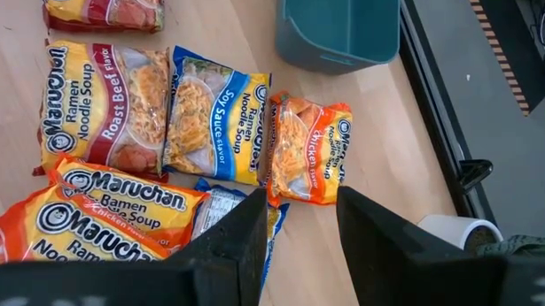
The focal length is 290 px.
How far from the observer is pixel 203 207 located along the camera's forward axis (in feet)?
0.924

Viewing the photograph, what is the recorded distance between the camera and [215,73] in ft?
1.022

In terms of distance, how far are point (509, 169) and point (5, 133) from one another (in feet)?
8.040

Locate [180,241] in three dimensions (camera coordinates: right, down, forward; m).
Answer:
(-0.085, 0.082, 0.265)

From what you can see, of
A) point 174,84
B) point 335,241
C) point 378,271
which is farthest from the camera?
point 335,241

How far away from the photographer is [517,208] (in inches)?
74.08

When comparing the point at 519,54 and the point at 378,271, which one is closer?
the point at 378,271

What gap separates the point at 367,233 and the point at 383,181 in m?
0.365

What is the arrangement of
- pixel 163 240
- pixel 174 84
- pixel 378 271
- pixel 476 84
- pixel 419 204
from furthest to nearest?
pixel 476 84, pixel 419 204, pixel 174 84, pixel 163 240, pixel 378 271

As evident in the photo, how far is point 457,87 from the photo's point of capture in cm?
177.4

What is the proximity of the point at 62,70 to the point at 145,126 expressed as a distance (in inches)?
3.20

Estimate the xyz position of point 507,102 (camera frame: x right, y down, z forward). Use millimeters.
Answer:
(1609, -349, 1945)

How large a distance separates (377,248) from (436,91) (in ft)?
1.534

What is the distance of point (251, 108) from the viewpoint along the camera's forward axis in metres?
0.319

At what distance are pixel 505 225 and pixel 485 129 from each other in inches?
24.98

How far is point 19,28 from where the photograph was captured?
0.270 m

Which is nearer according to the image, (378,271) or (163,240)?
(378,271)

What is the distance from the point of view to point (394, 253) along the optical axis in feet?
0.211

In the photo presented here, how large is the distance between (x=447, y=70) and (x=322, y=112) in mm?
1796

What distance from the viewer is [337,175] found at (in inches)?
13.67

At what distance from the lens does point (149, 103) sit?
278 millimetres

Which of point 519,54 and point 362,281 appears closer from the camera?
point 362,281

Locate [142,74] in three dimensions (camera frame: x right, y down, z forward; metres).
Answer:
(-0.125, -0.075, 0.277)
